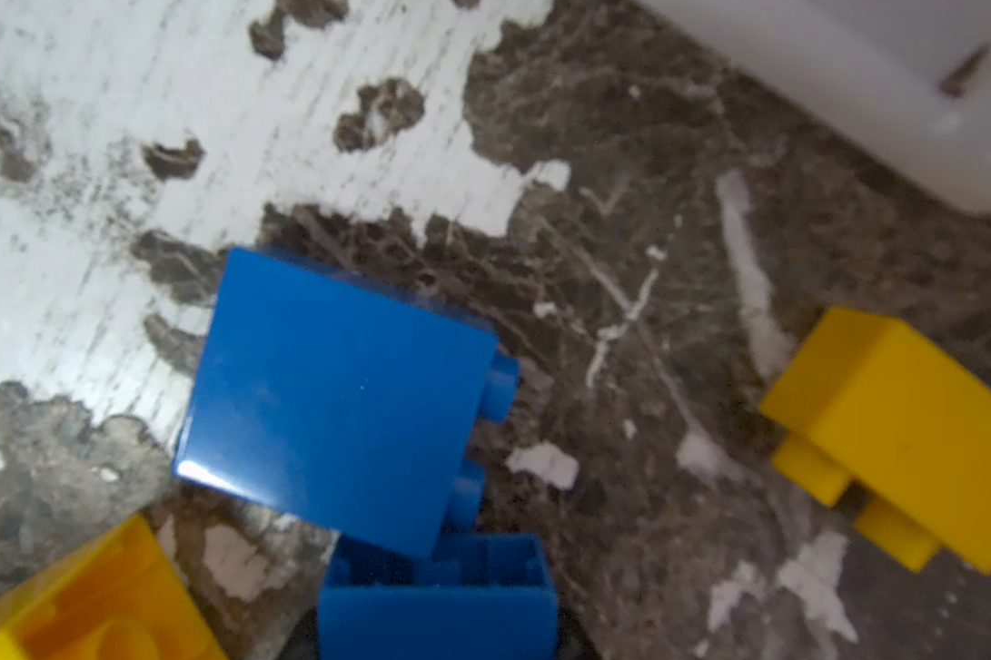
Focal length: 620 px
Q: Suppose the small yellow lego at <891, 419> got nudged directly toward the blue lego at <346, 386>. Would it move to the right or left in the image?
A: left
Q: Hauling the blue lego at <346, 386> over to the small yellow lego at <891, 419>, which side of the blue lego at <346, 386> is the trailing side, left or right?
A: left
